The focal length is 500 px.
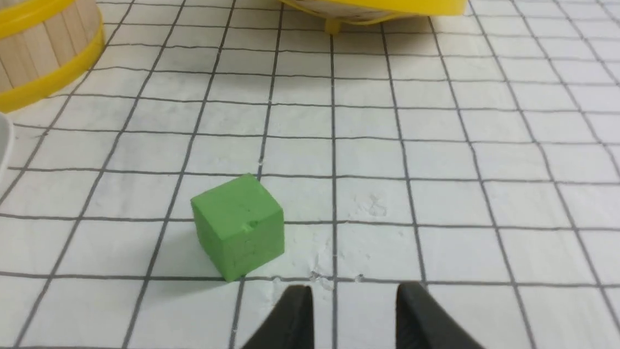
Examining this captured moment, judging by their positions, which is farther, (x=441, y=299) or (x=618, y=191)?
(x=618, y=191)

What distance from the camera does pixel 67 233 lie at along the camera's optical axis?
0.950ft

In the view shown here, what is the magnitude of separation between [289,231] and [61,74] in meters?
0.24

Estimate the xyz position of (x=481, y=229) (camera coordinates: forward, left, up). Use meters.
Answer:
(0.288, -0.101, -0.032)

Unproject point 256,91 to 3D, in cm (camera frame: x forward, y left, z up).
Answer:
(40.1, 4.2, 6.6)

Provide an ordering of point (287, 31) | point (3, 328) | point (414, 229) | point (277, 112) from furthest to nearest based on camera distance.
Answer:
point (287, 31)
point (277, 112)
point (414, 229)
point (3, 328)

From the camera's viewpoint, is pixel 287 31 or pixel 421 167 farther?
pixel 287 31

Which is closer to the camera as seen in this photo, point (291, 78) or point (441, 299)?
point (441, 299)

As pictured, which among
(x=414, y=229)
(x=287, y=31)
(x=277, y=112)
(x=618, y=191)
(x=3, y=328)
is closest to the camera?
(x=3, y=328)

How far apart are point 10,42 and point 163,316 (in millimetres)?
237

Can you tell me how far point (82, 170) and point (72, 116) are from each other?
0.07 meters

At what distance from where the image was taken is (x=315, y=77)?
0.42 metres

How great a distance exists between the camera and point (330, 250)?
10.93 inches

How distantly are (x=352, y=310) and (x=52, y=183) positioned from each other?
0.20m

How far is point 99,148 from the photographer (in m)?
0.35

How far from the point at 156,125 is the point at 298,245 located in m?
0.15

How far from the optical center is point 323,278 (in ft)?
0.86

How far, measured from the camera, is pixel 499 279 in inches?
10.32

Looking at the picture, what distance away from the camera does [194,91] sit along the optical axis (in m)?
0.40

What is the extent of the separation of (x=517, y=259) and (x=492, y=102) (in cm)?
15.8

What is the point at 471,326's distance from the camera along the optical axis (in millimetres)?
241

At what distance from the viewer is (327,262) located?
272 millimetres

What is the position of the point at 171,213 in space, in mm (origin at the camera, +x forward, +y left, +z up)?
(301, 82, -24)
